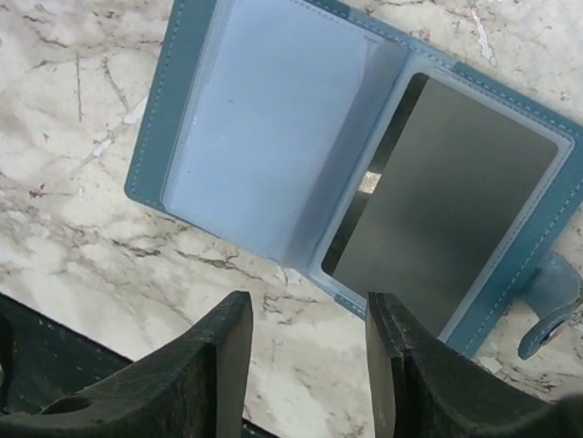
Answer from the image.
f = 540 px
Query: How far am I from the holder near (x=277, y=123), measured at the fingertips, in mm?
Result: 76
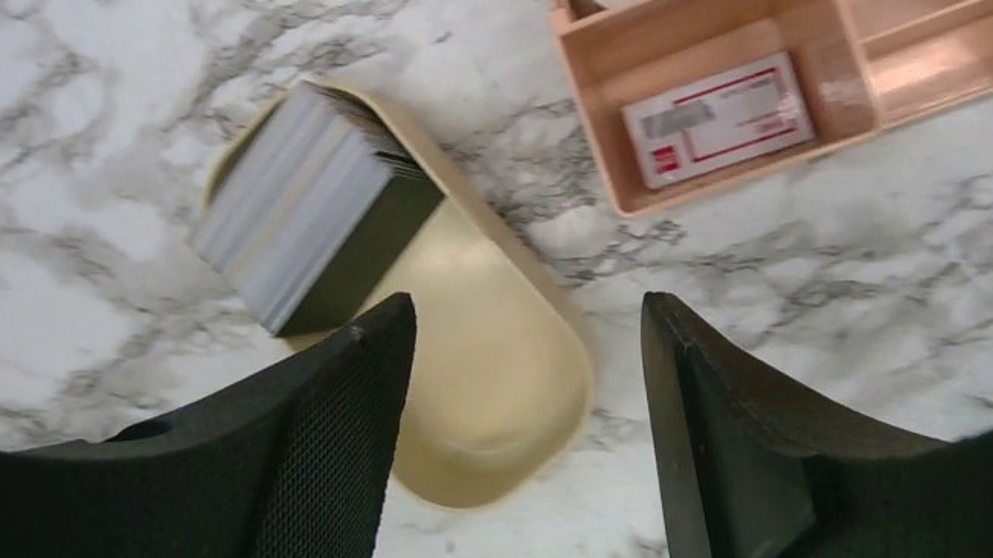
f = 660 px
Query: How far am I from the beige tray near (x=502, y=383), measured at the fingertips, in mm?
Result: 166
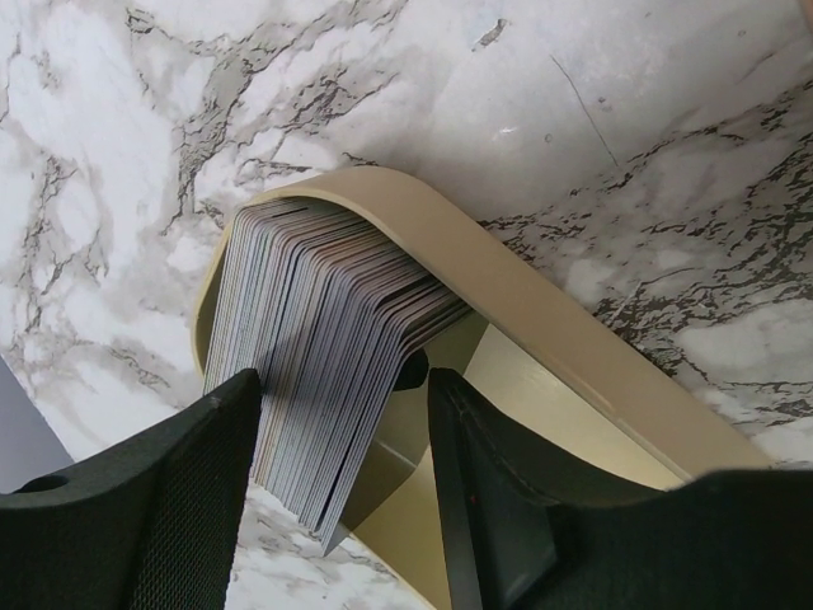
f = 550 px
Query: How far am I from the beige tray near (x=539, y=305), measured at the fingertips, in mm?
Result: 55
